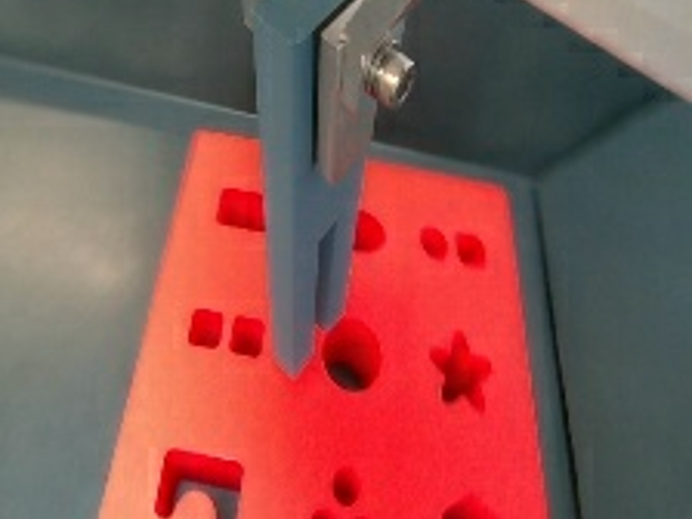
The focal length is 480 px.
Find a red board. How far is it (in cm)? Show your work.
Pixel: (400, 477)
Edges: (141, 368), (534, 433)
Apparent size = sqrt((534 - 141)^2 + (433 - 368)^2) = 398 px
Physical size ≈ 22.5 cm
Distance = focal length * physical size / apparent size = 480 * 22.5 / 398 = 27.1 cm
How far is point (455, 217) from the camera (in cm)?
33.6
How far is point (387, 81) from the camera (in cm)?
11.1
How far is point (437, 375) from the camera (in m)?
0.28
